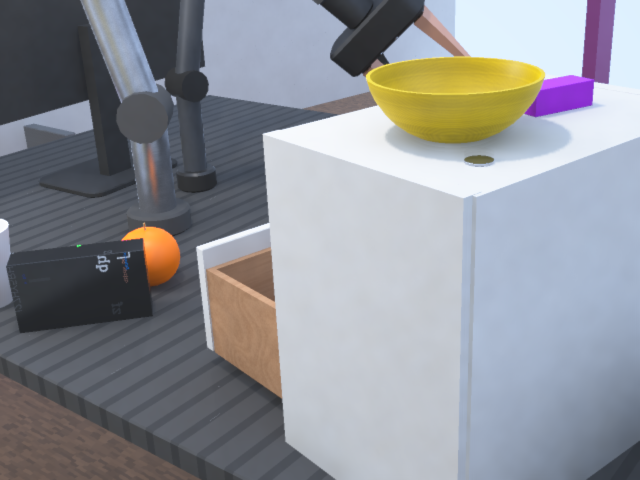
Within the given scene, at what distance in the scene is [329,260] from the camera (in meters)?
0.67

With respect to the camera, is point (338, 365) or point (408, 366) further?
point (338, 365)

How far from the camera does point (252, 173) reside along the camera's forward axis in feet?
5.14

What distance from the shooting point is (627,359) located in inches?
28.53

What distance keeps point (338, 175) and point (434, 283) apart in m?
0.11

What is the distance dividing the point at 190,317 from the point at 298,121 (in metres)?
0.92

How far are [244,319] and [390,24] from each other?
534 millimetres

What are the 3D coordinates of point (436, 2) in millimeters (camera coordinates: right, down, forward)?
(835, -1703, 6080)

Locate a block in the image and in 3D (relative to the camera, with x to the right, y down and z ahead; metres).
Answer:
(562, 95), at (0.202, -0.120, 0.707)

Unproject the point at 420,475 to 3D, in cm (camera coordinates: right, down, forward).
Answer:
(7.7, 18.1, 65.1)

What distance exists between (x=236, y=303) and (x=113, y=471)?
145.5 cm

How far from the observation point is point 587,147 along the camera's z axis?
0.62 m

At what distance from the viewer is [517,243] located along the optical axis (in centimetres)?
57.6

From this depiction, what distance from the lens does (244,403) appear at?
2.858 ft

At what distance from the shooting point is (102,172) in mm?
1565

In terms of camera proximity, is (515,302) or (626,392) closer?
(515,302)

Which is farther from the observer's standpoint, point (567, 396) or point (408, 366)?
point (567, 396)

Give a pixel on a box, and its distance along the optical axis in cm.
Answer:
[80, 285], 102.4 cm

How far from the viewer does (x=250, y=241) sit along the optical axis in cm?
92.5
